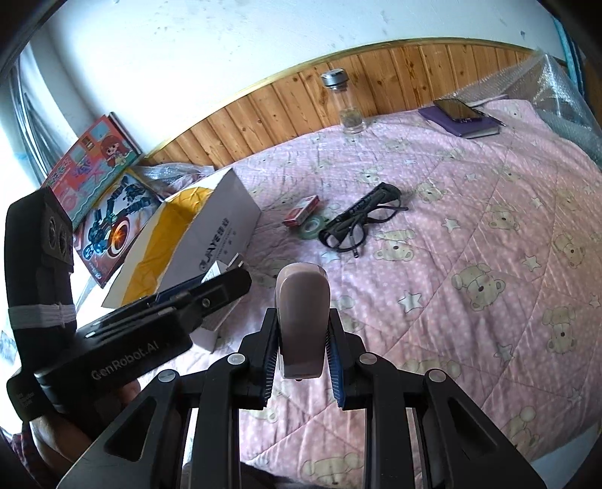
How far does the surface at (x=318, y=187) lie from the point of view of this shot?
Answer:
450 millimetres
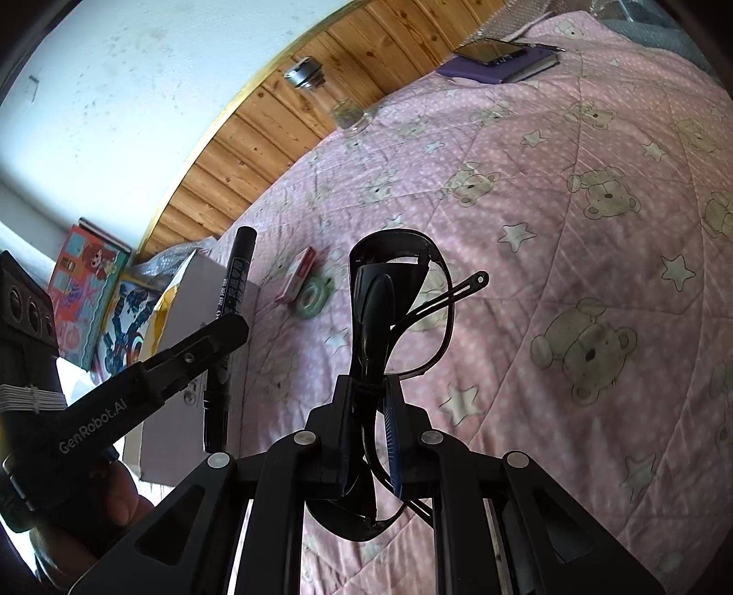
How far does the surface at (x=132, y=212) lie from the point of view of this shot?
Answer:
637 millimetres
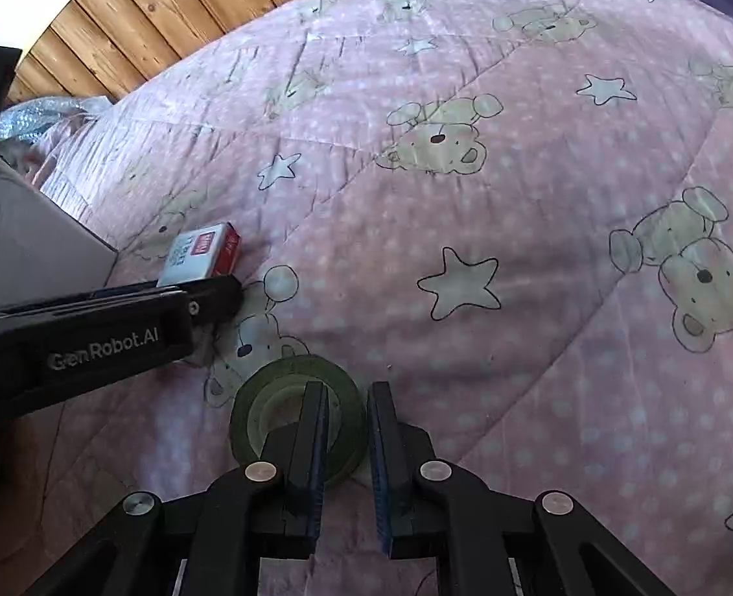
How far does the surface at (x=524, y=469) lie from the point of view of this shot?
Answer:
98 millimetres
